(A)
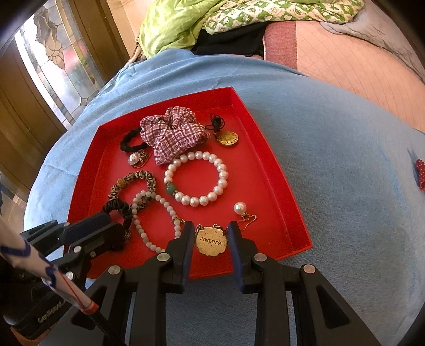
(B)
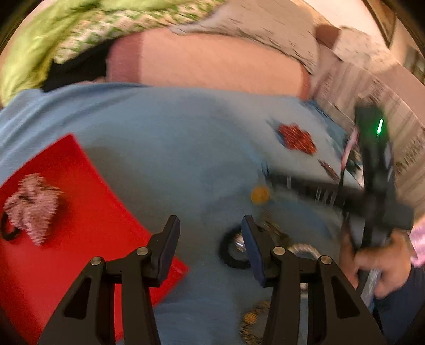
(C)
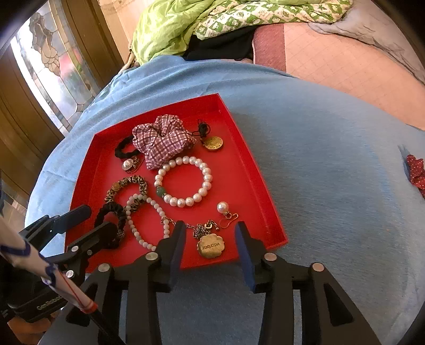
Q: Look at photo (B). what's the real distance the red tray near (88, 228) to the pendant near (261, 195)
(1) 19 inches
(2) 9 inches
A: 2
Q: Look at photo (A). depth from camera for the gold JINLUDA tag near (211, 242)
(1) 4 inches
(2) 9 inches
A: 1
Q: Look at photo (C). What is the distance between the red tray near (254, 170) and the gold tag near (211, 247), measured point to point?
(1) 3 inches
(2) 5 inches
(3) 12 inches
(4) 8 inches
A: 1
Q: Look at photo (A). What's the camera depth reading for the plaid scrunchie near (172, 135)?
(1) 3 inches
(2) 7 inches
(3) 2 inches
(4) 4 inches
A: 2
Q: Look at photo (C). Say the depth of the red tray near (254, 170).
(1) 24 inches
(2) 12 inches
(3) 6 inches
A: 3
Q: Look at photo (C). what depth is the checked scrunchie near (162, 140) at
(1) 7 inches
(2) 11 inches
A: 1
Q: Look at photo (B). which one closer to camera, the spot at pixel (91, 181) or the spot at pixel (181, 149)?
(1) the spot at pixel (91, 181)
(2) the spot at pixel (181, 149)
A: 1
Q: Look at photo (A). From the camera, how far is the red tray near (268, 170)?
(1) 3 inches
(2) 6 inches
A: 2
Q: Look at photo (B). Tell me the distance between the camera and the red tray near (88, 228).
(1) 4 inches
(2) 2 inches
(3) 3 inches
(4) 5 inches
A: 4
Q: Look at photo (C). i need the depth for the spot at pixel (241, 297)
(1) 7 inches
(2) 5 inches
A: 2
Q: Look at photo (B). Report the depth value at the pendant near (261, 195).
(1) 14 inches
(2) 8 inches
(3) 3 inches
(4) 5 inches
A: 2
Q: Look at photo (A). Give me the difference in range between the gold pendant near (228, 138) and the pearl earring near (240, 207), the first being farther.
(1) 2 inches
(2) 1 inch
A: 1
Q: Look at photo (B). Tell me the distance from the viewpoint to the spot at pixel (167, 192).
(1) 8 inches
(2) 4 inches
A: 1
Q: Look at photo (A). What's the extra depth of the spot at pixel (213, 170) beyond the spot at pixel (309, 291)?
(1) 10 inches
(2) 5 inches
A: 2
